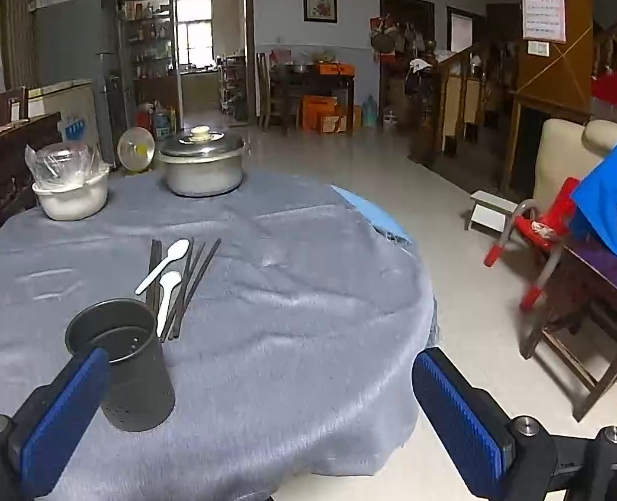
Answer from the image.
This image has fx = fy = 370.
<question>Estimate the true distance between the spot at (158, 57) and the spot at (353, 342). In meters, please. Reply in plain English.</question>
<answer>Roughly 4.88m in a straight line.</answer>
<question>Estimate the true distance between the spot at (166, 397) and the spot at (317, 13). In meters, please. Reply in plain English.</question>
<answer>Roughly 5.15m in a straight line.</answer>
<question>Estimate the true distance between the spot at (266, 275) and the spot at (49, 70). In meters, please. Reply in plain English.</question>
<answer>Roughly 3.17m in a straight line.</answer>
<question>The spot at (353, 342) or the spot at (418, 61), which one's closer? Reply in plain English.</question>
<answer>Looks like the spot at (353, 342).</answer>
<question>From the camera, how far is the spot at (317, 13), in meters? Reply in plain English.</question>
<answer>Estimated at 4.20m.</answer>
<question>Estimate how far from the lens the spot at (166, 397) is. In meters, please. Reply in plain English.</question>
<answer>Looks like 0.29m.</answer>
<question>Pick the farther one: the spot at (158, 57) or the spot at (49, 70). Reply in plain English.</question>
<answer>The spot at (158, 57).</answer>
